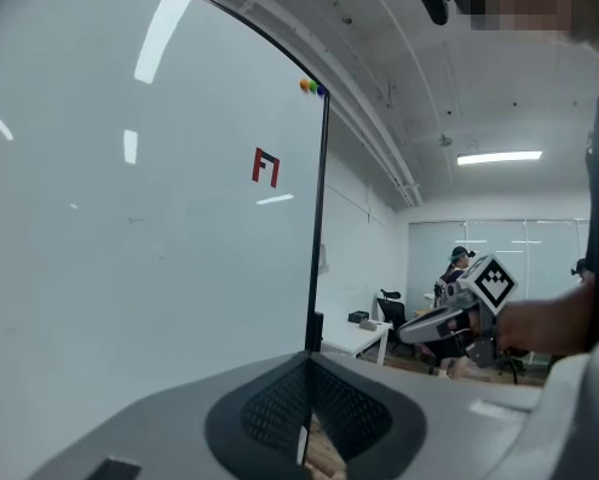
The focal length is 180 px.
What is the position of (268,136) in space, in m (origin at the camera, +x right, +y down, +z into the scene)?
(-0.053, -0.177, 0.295)

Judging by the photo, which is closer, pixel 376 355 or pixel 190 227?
pixel 190 227

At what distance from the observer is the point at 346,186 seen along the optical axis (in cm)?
223.8

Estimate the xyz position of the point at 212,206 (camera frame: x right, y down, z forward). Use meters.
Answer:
(-0.112, -0.045, 0.224)

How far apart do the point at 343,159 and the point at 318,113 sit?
2.022 metres

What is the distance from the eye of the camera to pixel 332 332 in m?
1.359

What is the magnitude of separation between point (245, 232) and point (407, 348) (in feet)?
11.304

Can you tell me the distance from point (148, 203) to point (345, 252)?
2.082 m

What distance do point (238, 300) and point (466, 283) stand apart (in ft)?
1.130

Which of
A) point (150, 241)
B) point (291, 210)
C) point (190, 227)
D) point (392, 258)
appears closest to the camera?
point (150, 241)

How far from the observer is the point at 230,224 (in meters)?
0.241

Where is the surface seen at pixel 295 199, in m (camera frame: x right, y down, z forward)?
(-0.007, -0.075, 0.338)

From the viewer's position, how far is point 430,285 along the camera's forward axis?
2.796 metres

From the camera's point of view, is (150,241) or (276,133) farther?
(276,133)

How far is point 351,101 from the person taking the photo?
4.984 feet

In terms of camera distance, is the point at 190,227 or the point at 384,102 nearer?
the point at 190,227

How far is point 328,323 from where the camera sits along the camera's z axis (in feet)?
5.298

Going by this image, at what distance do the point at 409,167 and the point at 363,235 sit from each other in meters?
1.841

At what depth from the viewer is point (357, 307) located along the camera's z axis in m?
2.270

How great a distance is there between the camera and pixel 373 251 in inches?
104.56

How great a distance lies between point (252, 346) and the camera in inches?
9.81

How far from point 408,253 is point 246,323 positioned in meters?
3.624

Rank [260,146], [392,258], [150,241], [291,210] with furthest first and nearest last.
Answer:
[392,258] → [291,210] → [260,146] → [150,241]
